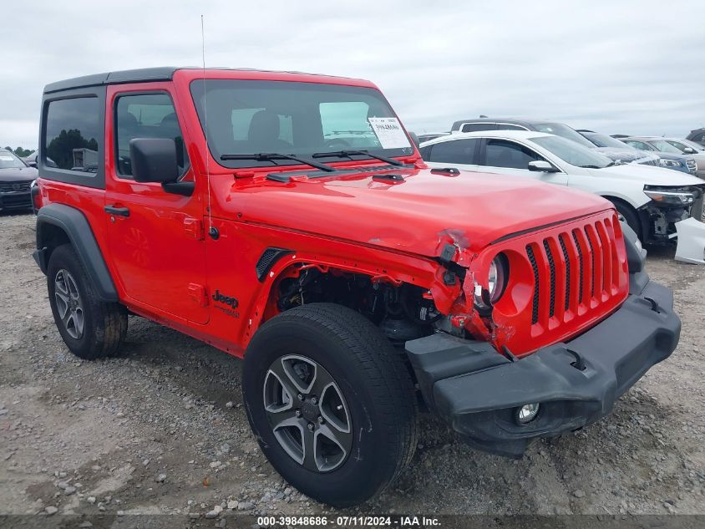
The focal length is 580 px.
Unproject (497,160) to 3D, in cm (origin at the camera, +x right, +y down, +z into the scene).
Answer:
(202, -145, 801)

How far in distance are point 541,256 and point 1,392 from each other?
3728 mm

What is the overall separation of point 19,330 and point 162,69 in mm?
3199

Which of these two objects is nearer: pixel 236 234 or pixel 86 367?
pixel 236 234

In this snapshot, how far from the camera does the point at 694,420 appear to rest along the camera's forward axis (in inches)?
134

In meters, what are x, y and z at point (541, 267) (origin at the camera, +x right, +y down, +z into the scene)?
(0.79, 0.01, 2.42)

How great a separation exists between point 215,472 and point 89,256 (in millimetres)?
1804

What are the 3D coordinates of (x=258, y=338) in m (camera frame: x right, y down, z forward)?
(-0.44, 0.35, 2.71)

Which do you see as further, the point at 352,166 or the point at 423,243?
the point at 352,166

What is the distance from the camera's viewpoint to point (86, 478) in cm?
302

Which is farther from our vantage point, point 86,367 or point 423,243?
point 86,367

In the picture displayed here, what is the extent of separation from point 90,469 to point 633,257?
3.19 meters

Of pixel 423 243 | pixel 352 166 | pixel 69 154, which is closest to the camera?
pixel 423 243

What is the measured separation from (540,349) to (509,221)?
1.75ft

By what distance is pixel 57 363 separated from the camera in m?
4.47

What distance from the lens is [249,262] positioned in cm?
286

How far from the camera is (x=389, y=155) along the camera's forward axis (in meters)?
3.95

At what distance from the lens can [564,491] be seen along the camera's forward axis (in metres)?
2.82

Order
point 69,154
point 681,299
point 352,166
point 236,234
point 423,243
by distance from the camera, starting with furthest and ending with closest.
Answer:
point 681,299
point 69,154
point 352,166
point 236,234
point 423,243

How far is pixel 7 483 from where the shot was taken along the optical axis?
298 centimetres

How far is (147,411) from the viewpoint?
3718 mm

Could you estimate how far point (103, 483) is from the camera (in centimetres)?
297

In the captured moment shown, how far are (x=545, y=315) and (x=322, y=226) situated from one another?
1031 millimetres
